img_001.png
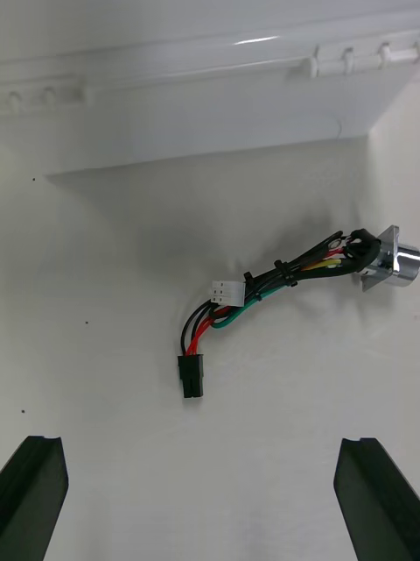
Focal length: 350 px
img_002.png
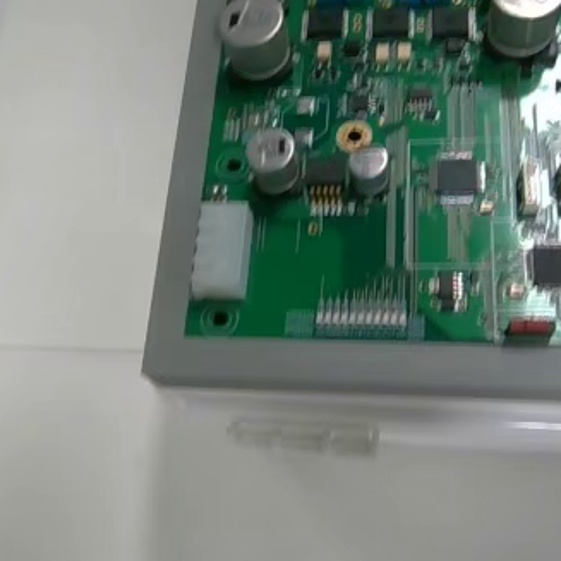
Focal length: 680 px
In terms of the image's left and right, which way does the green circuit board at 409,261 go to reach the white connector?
Left.
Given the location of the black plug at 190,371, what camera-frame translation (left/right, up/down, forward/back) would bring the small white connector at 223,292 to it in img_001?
1.9 cm left, 4.8 cm down, 1.7 cm forward.
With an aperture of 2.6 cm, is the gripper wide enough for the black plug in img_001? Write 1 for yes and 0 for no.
1
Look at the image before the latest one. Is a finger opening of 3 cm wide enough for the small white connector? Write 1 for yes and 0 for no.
1
